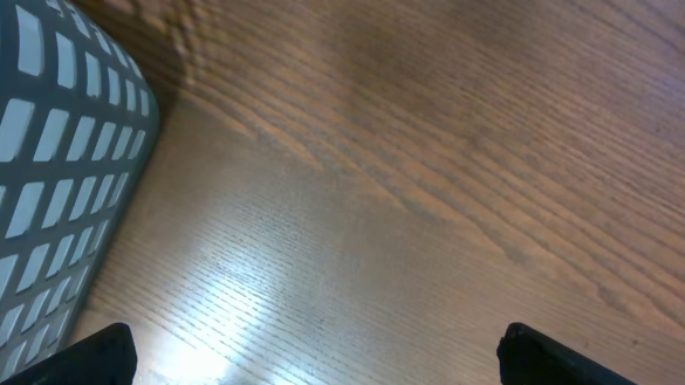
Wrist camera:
(1) How far forward, along the gripper's axis, is the grey basket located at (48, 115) from the tips of the jaws? Reply in plain English.
Solution: Close to 84 mm.
(2) Tell me how to nudge the arm so it's aiming right at the grey basket. Reply in plain English.
Solution: 108 mm to the left and 40 mm up.
